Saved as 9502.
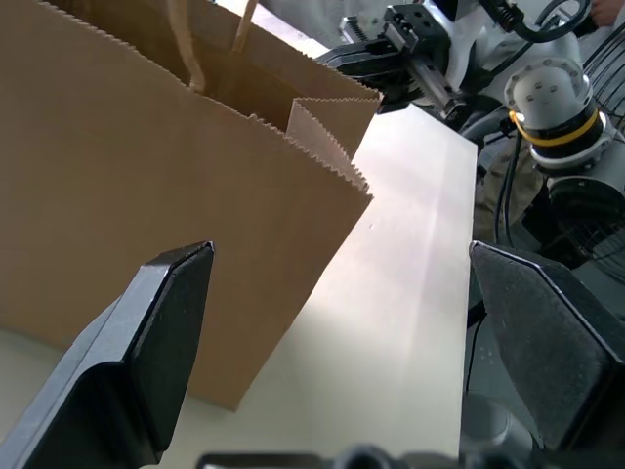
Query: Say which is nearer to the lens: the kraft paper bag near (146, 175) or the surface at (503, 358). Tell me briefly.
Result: the surface at (503, 358)
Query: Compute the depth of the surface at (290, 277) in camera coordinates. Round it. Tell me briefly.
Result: Looks like 0.15 meters.
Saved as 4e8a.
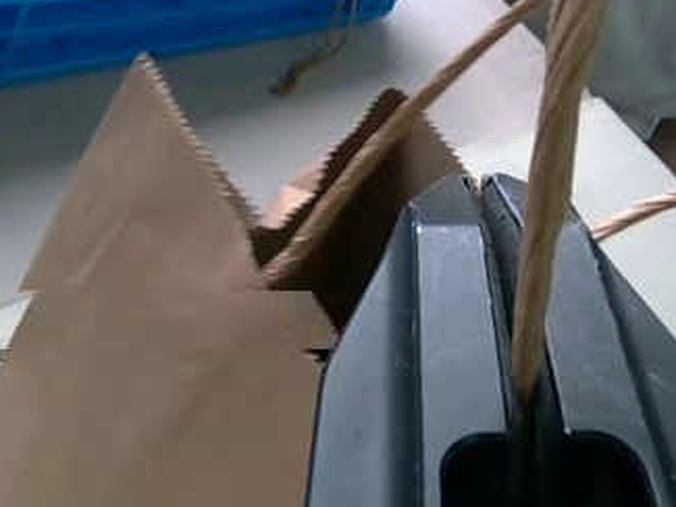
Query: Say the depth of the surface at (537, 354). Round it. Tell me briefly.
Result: Depth: 0.07 meters.
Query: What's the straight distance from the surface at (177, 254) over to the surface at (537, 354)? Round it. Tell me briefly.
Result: approx 0.09 meters
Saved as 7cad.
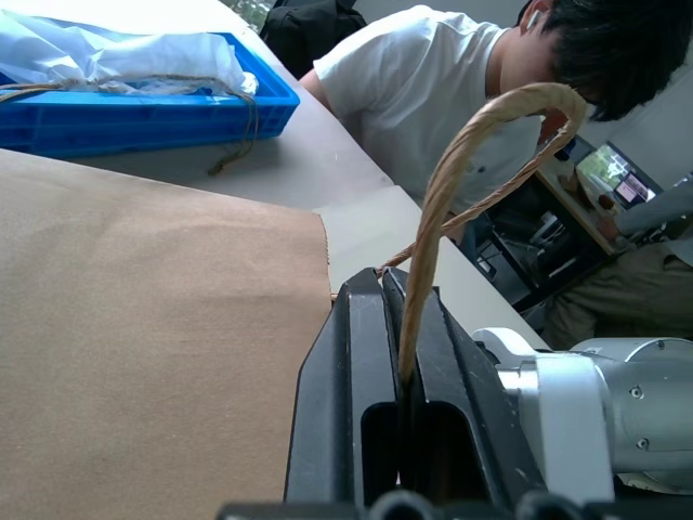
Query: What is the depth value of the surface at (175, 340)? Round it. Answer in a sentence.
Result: That's 0.13 meters.
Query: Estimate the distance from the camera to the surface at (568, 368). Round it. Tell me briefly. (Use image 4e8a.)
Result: Looks like 0.06 meters.
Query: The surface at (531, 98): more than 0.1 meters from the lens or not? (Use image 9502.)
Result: Yep.
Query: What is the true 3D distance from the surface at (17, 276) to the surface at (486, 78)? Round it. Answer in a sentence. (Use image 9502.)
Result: The distance is about 0.34 meters.
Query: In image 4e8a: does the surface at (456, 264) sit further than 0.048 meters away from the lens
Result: Yep.
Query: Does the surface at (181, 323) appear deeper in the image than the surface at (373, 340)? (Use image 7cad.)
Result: Yep.
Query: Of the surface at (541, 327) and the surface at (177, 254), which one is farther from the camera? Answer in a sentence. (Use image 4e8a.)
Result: The surface at (177, 254) is farther.
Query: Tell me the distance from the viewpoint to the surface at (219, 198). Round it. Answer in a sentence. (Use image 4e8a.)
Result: The camera is 0.14 meters from the surface at (219, 198).
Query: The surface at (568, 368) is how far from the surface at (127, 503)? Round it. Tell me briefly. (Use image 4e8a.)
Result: Roughly 0.10 meters.
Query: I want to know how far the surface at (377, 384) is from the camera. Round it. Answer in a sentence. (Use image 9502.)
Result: The depth is 0.26 meters.
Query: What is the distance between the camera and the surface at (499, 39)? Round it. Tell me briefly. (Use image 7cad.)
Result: Roughly 0.71 meters.
